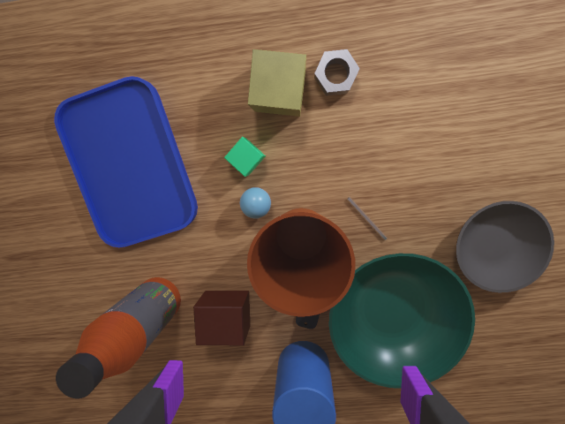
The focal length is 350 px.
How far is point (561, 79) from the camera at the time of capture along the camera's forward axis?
0.35 metres

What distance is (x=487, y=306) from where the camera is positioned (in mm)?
392

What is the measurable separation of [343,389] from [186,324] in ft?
0.67

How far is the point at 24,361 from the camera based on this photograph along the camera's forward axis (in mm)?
437

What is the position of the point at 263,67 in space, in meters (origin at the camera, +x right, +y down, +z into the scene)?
(-0.018, -0.133, 0.320)

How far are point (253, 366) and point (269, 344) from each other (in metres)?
0.03

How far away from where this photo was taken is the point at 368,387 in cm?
41.6

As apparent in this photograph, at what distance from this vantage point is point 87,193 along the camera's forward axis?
0.39 meters

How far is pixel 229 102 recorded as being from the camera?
37.5cm

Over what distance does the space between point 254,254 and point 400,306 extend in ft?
0.66

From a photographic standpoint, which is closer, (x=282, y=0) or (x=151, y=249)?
(x=282, y=0)

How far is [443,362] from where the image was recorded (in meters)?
0.37

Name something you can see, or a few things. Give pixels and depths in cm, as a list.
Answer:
- cube (244, 156): 35.4 cm
- ball (255, 202): 35.6 cm
- cylinder (304, 386): 32.8 cm
- cup (301, 263): 38.1 cm
- key (308, 320): 40.4 cm
- block (222, 318): 36.2 cm

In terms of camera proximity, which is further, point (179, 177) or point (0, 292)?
point (0, 292)

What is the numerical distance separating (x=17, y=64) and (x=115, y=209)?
190 millimetres

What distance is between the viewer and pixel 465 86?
0.36m

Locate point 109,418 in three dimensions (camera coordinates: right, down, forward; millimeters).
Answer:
(-220, 263, 442)

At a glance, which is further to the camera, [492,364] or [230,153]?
[492,364]
